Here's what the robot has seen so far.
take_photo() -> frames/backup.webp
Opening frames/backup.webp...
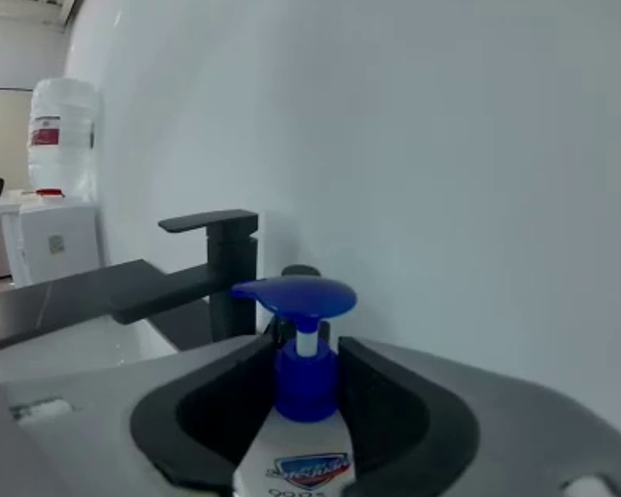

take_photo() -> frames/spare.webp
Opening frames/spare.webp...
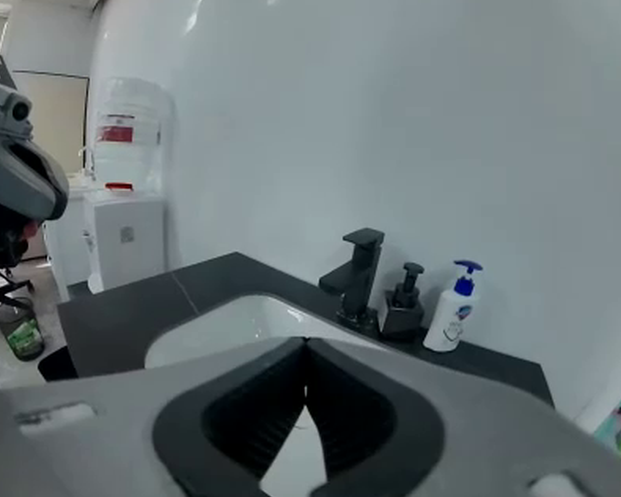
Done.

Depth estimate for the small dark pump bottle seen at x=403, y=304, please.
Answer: 16.4 inches
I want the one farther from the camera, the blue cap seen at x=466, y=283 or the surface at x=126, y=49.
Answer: the surface at x=126, y=49
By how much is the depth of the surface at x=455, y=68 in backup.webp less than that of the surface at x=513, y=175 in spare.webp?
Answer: 7.0 inches
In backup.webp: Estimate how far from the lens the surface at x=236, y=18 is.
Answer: 9.6 inches
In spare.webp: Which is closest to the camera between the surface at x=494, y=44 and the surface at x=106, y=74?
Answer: the surface at x=494, y=44
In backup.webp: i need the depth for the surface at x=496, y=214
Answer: 6.7 inches
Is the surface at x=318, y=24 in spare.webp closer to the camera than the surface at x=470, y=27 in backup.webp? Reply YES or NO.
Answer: NO
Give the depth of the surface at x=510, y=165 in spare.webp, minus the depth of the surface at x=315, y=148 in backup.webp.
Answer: 3.6 inches
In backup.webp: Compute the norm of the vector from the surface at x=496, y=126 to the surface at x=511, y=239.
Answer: 3.8 inches
